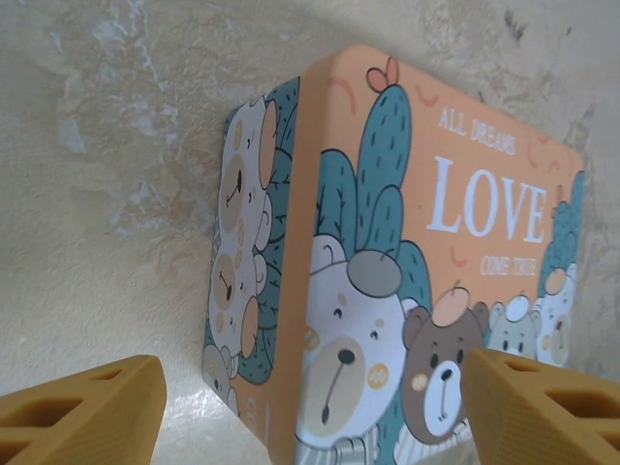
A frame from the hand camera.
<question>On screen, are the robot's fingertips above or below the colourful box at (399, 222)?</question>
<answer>below</answer>
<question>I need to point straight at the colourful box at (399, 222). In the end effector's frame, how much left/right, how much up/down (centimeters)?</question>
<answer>right by 2.7 / up by 2.3</answer>
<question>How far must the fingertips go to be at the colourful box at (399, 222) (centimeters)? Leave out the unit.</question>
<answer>5.1</answer>
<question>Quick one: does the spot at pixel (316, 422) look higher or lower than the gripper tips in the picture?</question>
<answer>lower</answer>
